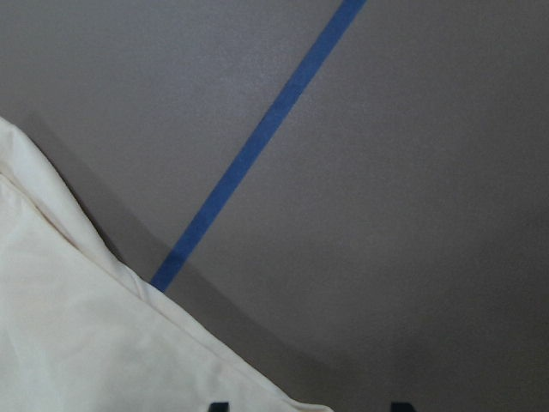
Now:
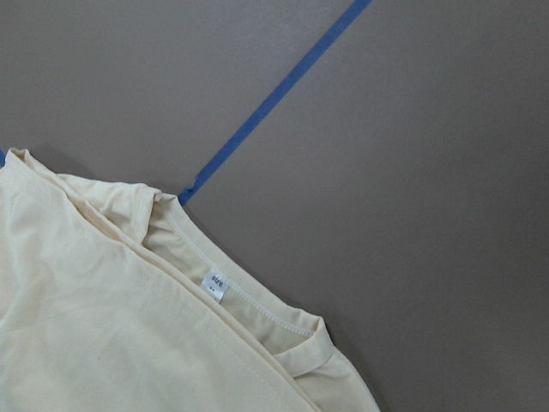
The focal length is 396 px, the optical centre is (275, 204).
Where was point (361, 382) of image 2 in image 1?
out of view
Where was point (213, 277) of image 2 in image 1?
out of view
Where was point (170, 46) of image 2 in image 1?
[71, 132]
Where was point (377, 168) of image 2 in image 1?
[407, 288]
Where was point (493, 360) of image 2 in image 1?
out of view
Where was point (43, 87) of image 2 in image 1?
out of view
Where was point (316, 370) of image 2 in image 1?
out of view
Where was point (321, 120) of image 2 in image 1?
[301, 217]
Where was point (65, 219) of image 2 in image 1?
out of view
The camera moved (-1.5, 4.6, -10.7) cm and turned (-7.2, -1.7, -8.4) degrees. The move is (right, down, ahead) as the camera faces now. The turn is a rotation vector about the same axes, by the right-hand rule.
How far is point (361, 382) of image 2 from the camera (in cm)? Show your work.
Match in image 1: out of view, so can't triangulate
Depth ≈ 25.4 cm
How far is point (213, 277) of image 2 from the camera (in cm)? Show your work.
Match in image 1: out of view, so can't triangulate
Depth ≈ 29.4 cm
